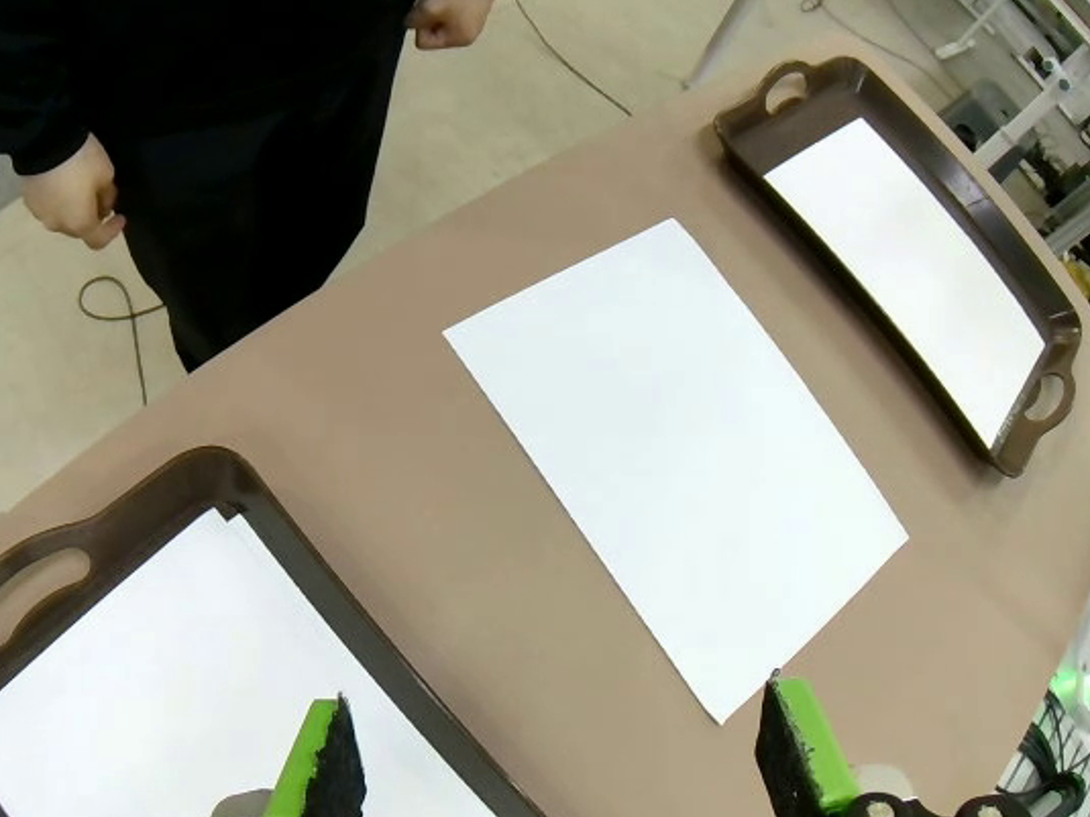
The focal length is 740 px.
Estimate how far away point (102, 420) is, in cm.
122.9
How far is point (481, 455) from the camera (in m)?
0.434
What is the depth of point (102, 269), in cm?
132.0
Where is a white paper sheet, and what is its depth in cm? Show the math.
Location: (650, 398)
Edge pixels: (565, 274), (814, 632)
Apparent size = √((814 - 565)² + (632 - 274)²) = 436 px
Physical size ≈ 29.2 cm
Depth = focal length × physical size / apparent size = 740 × 29.2 / 436 = 49.6 cm
